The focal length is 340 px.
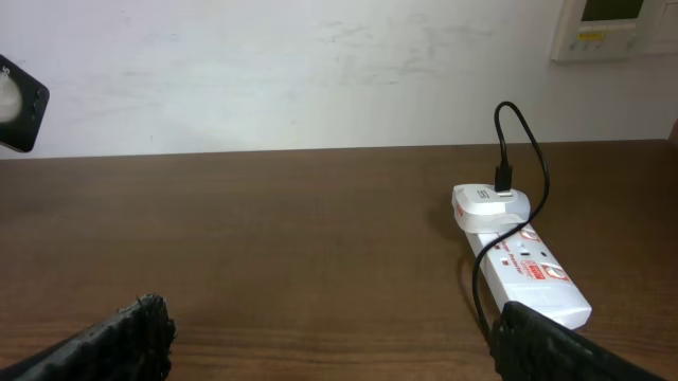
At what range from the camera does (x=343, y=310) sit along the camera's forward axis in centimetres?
30.5

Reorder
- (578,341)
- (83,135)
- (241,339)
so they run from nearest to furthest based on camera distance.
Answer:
(578,341), (241,339), (83,135)

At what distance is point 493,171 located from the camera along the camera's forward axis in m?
0.52

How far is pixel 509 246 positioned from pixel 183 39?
542mm

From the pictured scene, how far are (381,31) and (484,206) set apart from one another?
0.33 m

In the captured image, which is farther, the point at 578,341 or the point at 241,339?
the point at 241,339

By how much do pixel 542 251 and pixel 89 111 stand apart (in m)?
0.71

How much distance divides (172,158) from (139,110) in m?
0.10

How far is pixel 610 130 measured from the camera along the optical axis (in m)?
0.59

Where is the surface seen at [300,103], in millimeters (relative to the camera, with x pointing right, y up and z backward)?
(-61, 147, -585)

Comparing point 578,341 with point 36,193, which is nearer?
point 578,341

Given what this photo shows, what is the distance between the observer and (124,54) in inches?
21.72

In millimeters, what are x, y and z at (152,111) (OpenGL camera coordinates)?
(-321, 136, -597)

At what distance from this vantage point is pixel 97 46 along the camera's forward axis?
1.792 feet

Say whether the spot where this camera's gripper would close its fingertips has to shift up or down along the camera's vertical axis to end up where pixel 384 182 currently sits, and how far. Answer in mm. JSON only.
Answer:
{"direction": "up", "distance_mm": 45}

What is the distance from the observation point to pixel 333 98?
0.58m

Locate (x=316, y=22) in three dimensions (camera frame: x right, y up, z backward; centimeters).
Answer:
(-3.0, 25.5, -52.3)

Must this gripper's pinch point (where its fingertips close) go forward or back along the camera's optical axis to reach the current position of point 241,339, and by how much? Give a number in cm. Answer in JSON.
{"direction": "forward", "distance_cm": 18.9}

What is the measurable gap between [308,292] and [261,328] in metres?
0.05

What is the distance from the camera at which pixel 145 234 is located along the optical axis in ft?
1.38

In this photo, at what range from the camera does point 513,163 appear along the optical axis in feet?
1.78

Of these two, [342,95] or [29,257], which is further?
[342,95]

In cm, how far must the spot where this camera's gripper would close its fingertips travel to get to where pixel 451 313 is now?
23.7

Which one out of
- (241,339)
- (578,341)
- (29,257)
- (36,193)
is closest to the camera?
(578,341)

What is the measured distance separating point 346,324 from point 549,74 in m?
0.52

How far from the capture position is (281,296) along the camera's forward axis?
1.057ft

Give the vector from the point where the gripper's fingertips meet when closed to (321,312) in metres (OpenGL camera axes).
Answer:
(-0.013, -0.075, -0.209)
